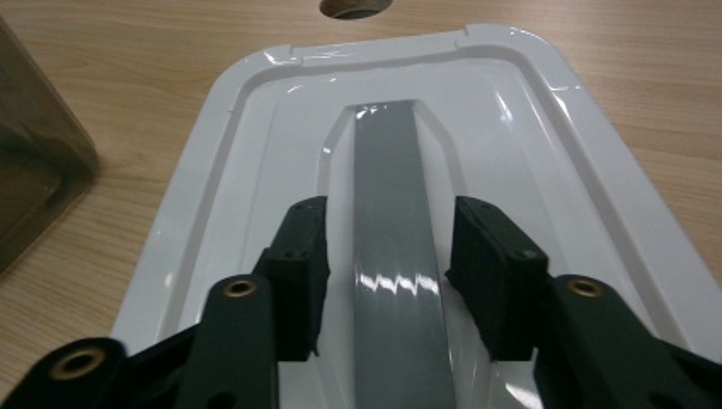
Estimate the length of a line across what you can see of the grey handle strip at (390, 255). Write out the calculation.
Physical span ≈ 2.3 cm
Edge pixels: (354, 257), (435, 254)
Span in the image = √((435 − 354)² + (257 − 254)²) = 81 px
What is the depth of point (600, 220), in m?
0.13
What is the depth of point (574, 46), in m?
0.19
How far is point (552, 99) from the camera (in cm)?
16.7
